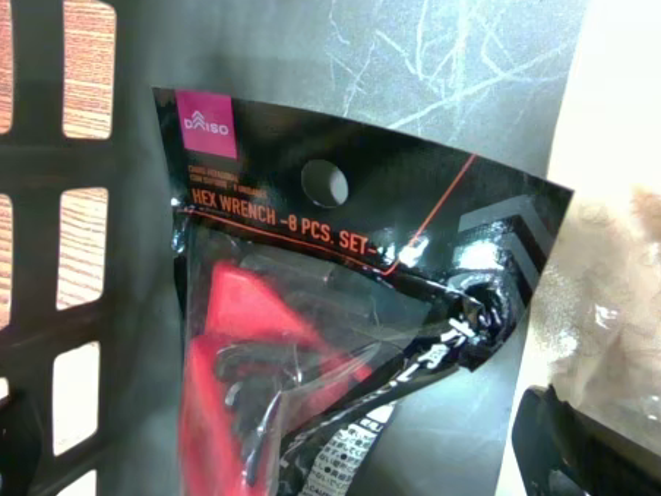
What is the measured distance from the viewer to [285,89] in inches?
4.08

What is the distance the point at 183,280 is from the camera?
11.4 centimetres

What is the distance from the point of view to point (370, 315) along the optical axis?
9.5 centimetres

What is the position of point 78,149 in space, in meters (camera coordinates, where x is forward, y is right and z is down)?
(0.088, -0.050, -0.019)

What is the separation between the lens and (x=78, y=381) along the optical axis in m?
0.103

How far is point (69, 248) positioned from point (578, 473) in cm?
10.0

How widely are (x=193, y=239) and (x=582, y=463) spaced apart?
0.086 meters

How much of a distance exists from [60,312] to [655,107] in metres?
0.117

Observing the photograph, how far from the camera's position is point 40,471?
0.099 meters

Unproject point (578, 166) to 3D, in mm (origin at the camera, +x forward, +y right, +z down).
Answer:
(92, 45, -15)

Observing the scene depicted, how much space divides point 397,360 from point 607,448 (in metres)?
0.035

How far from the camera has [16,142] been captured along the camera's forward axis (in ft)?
0.250

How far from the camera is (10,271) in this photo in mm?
81

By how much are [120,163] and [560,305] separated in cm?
9.5

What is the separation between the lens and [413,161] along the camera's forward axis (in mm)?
86

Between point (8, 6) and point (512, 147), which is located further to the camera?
point (512, 147)

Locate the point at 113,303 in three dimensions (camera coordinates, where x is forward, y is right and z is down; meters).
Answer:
(0.107, -0.051, 0.013)

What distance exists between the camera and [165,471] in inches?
5.24

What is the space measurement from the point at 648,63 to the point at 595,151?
1.6cm

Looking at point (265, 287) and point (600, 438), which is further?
point (265, 287)
